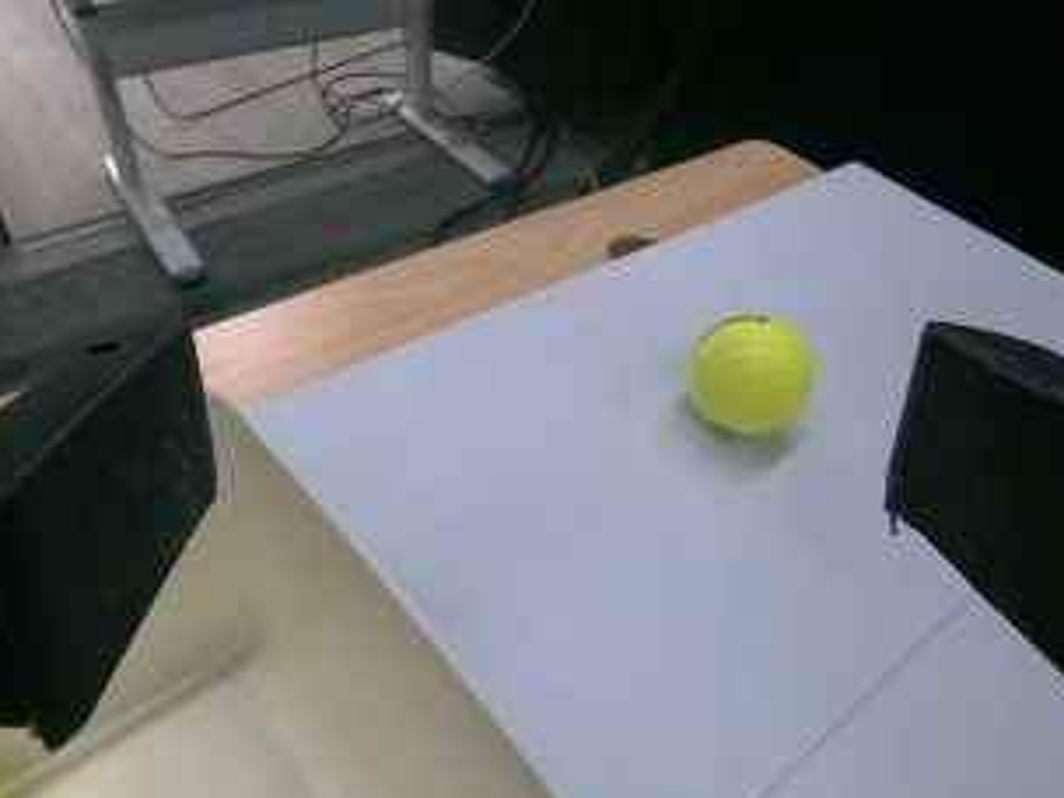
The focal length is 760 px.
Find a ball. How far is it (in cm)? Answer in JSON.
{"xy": [750, 372], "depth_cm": 38.9}
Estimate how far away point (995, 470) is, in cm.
8.0
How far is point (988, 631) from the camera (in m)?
0.355
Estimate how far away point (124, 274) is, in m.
1.522
